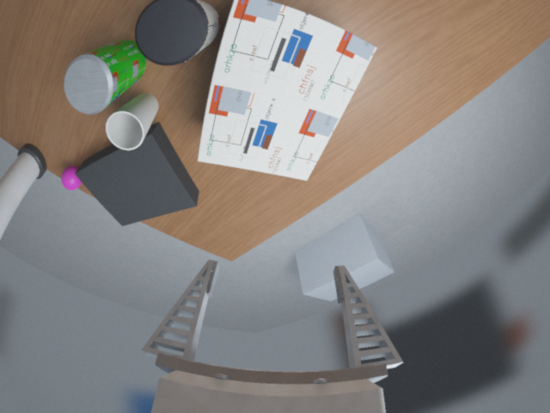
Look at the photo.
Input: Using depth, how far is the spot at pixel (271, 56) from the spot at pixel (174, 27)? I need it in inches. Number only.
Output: 4.0
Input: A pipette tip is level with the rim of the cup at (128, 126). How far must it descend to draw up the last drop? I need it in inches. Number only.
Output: 3.2
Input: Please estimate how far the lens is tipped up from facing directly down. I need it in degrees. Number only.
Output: 48
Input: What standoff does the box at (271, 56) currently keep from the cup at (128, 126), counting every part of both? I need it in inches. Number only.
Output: 3.0
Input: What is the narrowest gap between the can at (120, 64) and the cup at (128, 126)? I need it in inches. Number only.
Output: 0.6
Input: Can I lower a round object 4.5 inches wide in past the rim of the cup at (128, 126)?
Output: No
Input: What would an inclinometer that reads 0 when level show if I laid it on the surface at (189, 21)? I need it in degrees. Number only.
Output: 0
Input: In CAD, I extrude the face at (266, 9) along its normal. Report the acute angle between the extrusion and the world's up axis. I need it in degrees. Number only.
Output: 0
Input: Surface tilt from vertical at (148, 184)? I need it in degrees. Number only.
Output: 90
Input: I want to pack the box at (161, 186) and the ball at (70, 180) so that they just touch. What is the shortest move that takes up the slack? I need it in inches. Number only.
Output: 0.6
